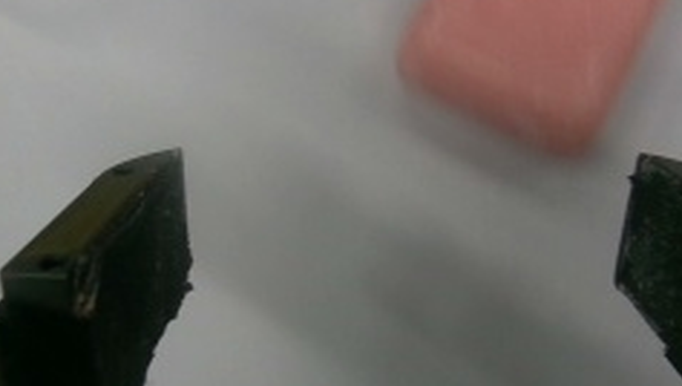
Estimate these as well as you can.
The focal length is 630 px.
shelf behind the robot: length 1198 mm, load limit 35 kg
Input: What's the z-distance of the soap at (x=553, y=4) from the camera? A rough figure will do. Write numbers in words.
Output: Fourteen centimetres.
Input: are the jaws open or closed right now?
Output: they're wide open.
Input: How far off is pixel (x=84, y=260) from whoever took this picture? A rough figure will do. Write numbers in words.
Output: Seven centimetres.
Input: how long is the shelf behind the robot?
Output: 1198 mm
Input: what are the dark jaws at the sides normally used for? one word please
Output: grabbing
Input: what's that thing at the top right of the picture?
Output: a pink block with rounded corners
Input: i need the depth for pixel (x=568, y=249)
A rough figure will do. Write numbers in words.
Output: Sixteen centimetres.
